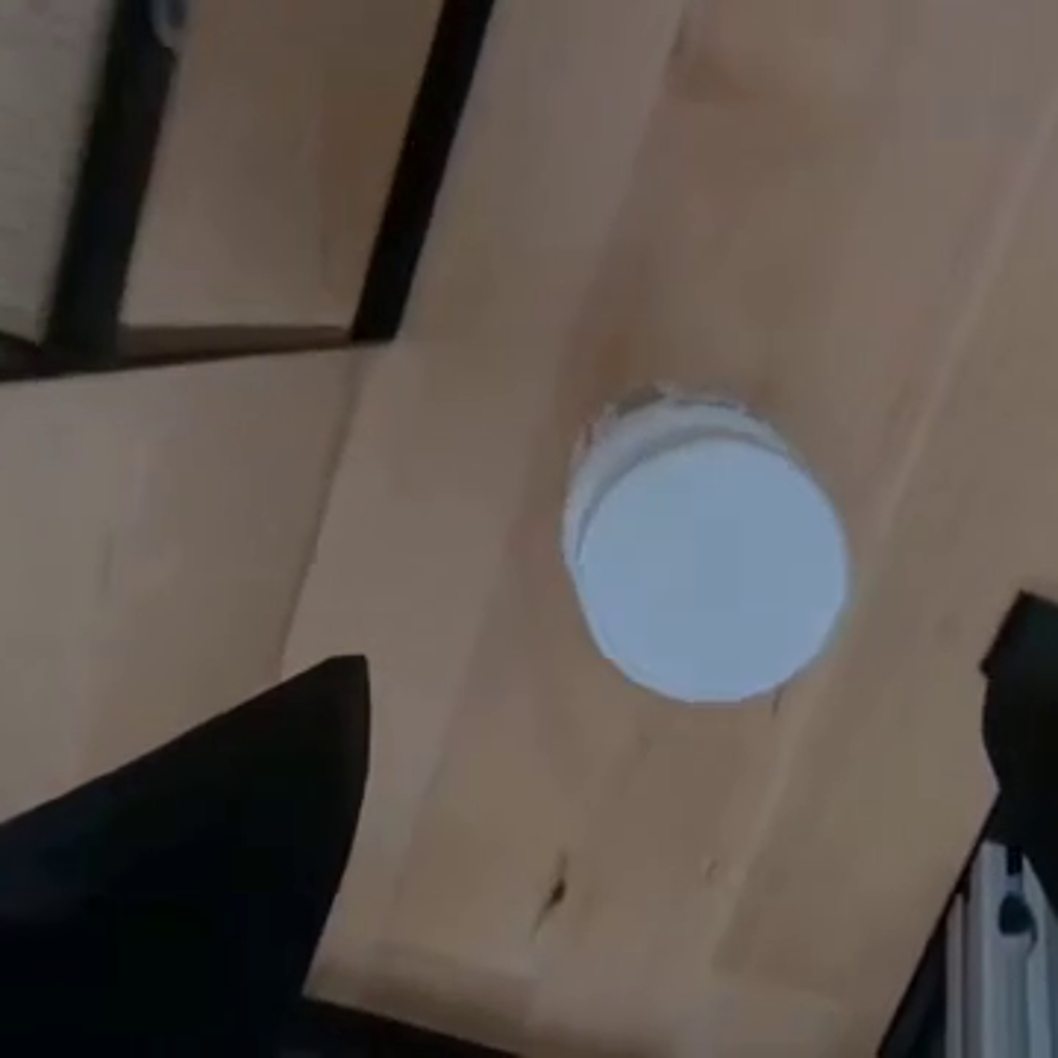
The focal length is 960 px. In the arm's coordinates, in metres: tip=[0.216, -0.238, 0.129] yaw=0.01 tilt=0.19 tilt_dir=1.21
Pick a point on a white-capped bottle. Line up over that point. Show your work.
White-capped bottle: pixel (709, 553)
Going straight down, the gripper lands at: (651, 610)
Offset right in the image ≈ 0.009 m
Offset up in the image ≈ 0.009 m
Image right, in the arm's axes = (cos(yaw), sin(yaw)) = (cos(0.01), sin(0.01)) = (1.000, 0.010)
Image up, in the arm's axes = (-sin(yaw), cos(yaw)) = (-0.010, 1.000)
Move = offset right × image right + offset up × image up = 0.009 × (1.000, 0.010) + 0.009 × (-0.010, 1.000) = (0.009, 0.009) m
New position = tip + move = (0.216, -0.238) + (0.009, 0.009) = (0.225, -0.229) m
Distance to move = √(0.009² + 0.009²) = 0.013 m
Lined up to begin with (within 0.02 m)? 0.013 < 0.02, so yes
